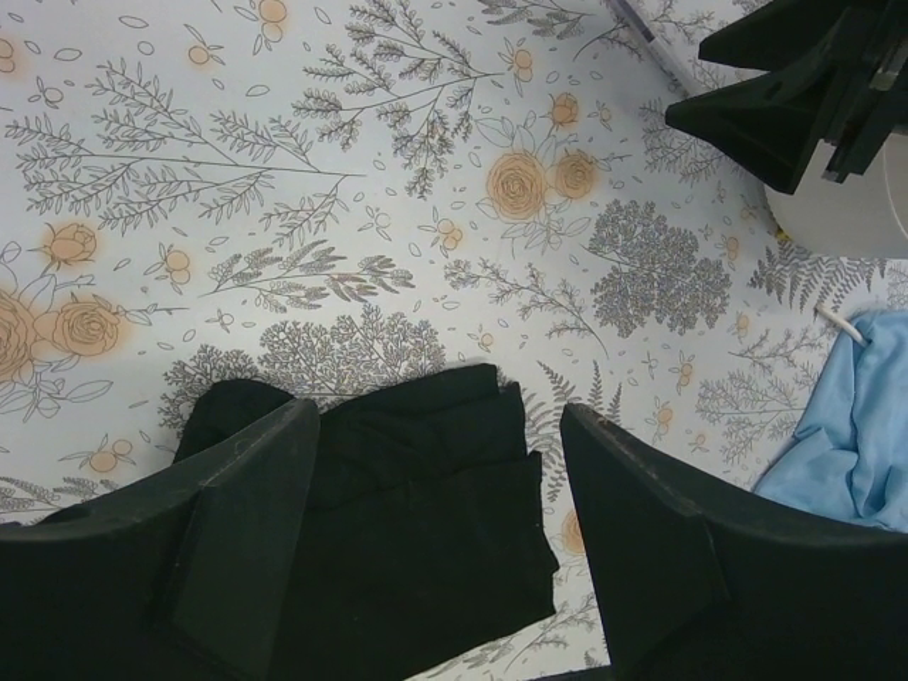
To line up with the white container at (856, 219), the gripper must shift right.
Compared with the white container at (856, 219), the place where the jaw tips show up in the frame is lower.
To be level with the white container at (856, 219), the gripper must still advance 19.1 centimetres.
